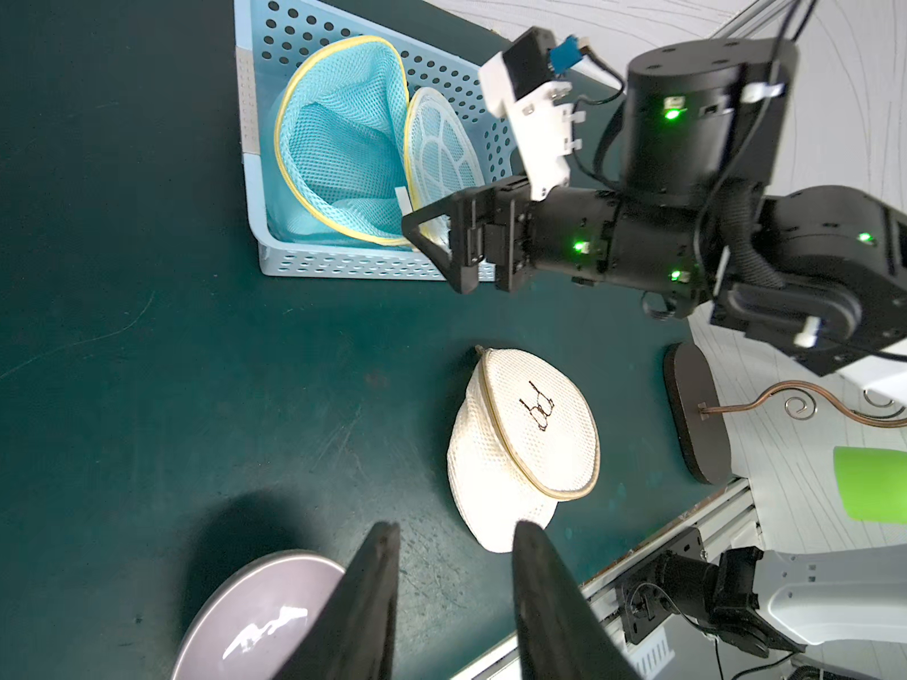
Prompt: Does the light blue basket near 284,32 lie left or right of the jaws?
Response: left

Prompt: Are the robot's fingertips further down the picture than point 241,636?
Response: no

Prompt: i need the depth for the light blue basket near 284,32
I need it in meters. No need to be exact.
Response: 0.33

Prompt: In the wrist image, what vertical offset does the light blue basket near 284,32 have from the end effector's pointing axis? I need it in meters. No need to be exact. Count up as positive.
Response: +0.15

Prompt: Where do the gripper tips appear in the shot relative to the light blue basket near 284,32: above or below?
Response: below

